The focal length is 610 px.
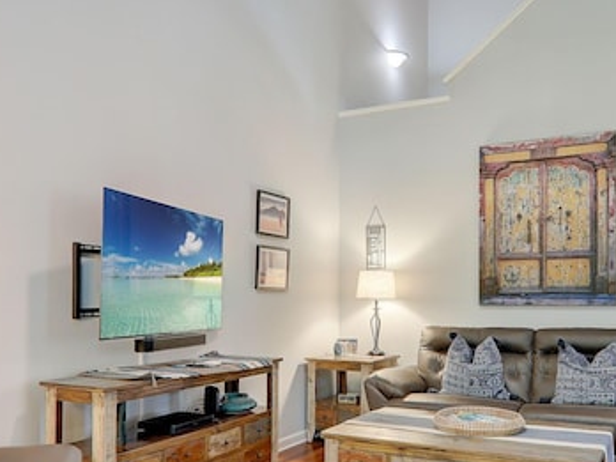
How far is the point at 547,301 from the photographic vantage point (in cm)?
425

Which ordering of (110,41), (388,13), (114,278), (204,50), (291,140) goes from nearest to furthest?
(114,278) < (110,41) < (204,50) < (291,140) < (388,13)

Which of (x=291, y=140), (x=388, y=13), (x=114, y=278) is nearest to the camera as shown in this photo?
(x=114, y=278)

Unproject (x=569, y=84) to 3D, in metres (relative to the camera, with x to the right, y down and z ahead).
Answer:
(1.92, -1.07, 4.36)

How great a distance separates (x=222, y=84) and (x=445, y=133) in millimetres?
1844

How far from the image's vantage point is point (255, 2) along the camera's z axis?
4.30 m

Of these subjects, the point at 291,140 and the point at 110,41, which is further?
the point at 291,140

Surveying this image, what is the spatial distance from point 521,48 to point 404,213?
153 centimetres

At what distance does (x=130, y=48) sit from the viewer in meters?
3.37

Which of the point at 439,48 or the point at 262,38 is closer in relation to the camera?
the point at 262,38

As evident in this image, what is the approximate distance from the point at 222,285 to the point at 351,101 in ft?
7.81

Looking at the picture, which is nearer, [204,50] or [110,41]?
[110,41]

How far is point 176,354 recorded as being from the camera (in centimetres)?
352

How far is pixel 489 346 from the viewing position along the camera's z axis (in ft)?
13.2

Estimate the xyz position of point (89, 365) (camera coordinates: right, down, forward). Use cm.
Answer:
(-105, 66, 304)

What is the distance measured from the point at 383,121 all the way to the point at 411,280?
53.0 inches

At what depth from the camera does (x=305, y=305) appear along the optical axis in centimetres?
469

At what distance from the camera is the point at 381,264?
16.3ft

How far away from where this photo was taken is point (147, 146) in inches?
135

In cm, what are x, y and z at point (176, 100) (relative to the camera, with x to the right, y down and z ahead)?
(-74, -74, 363)

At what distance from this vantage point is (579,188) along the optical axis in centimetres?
424

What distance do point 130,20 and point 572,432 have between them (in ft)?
9.98

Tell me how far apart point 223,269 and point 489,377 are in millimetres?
1868
